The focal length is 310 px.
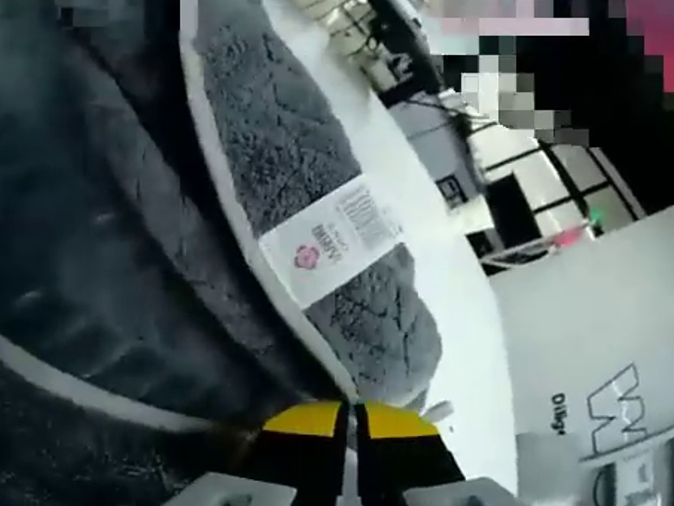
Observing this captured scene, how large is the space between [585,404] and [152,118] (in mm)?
2865

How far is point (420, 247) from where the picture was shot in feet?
1.257

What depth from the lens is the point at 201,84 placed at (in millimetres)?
100

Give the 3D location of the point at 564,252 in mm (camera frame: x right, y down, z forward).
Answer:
(2029, -13, 2297)

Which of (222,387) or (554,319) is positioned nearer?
(222,387)

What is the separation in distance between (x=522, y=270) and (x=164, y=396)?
2.958m

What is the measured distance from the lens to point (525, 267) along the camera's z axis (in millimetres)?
2479

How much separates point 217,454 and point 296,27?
1.408 feet

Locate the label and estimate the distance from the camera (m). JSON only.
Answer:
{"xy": [331, 241], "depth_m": 0.115}

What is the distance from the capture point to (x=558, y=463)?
1.087 meters

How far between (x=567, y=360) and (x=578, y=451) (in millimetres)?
785

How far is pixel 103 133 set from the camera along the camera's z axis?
3.72 inches

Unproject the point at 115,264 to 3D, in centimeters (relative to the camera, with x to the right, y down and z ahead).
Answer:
(-7.7, 0.4, 9.0)

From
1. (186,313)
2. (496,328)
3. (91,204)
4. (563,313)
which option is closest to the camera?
(91,204)

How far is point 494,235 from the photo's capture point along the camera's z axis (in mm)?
2527

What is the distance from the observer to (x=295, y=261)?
11.1 centimetres

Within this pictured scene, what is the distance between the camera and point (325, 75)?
33.3cm

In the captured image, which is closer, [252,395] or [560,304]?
[252,395]

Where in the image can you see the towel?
(26, 259)
